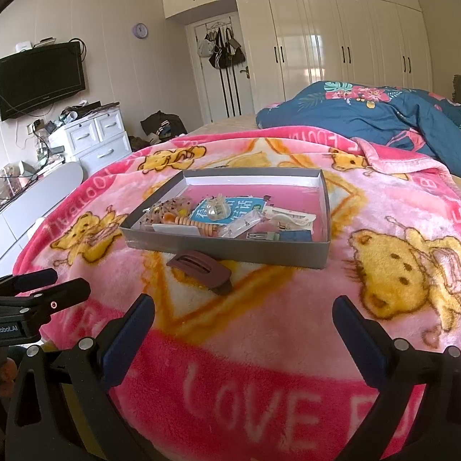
- Determine the physical width of the brown hair clip seen at (201, 270). Answer in millimeters. Format: JSON
- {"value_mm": 33}
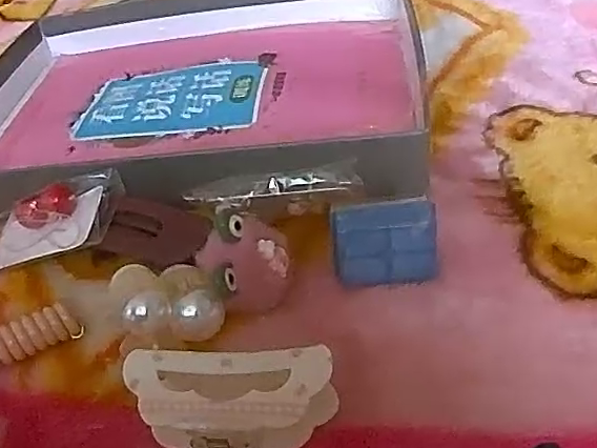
- Determine the physical width of the pink round felt charm seen at (255, 256). Answer in millimeters. Format: JSON
- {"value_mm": 39}
